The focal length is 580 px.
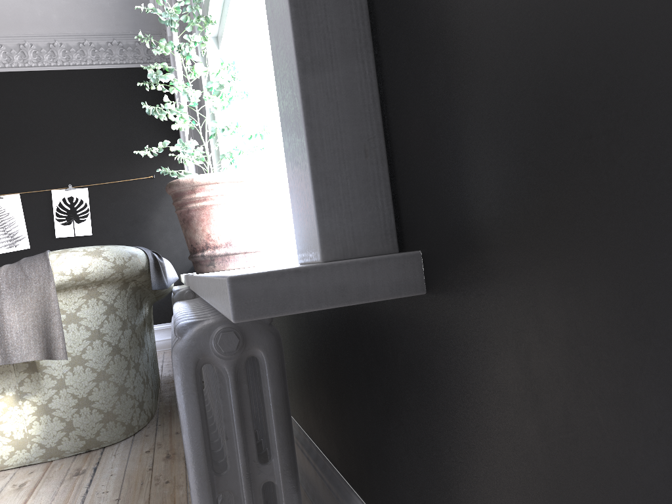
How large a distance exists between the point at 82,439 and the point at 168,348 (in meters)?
4.06

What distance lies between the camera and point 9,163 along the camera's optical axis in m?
6.81

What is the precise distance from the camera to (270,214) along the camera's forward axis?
8.55 ft

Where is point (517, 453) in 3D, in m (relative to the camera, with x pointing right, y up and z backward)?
(0.22, -0.23, -0.70)

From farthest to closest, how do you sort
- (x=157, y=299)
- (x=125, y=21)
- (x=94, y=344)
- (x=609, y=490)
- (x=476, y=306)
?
(x=125, y=21) > (x=157, y=299) > (x=94, y=344) > (x=476, y=306) > (x=609, y=490)

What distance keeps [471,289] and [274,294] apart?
27 centimetres

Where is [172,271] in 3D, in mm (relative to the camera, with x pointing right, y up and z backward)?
(-1089, -52, -3885)

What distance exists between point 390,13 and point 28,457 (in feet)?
10.3

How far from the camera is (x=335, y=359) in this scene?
148cm

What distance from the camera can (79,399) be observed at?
3.21 m

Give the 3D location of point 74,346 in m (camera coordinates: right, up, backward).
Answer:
(-1.44, -0.46, -3.21)

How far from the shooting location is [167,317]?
23.8ft

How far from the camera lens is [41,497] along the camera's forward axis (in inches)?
103

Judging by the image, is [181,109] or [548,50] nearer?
[548,50]

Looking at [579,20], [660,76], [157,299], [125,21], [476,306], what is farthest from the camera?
[125,21]

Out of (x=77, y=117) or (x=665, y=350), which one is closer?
(x=665, y=350)

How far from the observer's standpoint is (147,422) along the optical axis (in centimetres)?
367

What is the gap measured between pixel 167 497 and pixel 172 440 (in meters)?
0.86

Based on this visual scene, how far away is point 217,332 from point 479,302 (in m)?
0.70

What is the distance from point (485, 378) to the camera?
29.5 inches

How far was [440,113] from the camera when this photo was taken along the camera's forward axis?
30.6 inches

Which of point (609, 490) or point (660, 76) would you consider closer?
point (660, 76)

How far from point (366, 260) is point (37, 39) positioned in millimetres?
7408
